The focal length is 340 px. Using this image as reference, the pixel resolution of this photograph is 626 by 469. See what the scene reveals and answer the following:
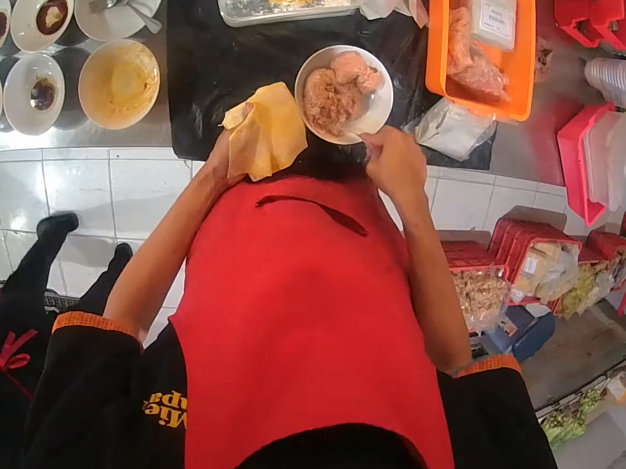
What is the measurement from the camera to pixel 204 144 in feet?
1.906

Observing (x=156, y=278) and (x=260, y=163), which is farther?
(x=260, y=163)

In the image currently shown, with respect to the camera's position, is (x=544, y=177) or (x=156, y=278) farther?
(x=544, y=177)

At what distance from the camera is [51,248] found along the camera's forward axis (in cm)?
114.4

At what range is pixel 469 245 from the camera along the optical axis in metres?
1.829

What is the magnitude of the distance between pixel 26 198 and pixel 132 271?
1547 millimetres

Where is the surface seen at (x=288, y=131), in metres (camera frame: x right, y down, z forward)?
(-0.037, -0.164, 0.522)

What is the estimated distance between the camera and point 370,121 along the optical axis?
1.863 ft

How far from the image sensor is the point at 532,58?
1.660 feet

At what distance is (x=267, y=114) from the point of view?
0.497 m

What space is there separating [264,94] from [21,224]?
5.584ft

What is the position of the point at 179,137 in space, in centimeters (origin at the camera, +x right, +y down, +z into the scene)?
(-24.1, -17.6, 56.1)

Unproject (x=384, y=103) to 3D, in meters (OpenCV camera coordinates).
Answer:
(0.129, -0.228, 0.552)

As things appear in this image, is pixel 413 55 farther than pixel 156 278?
Yes

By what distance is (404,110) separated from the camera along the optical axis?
0.611 metres

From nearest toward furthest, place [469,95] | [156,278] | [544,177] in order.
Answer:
[156,278]
[469,95]
[544,177]

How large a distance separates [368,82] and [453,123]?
0.170 m

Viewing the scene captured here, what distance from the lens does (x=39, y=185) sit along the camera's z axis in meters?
1.276

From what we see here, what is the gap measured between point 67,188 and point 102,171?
0.786 ft

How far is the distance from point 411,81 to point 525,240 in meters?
1.528

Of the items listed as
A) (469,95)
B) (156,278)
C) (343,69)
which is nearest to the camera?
(156,278)

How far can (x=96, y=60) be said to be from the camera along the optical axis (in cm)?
44.3

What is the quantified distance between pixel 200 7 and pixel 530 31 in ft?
2.113
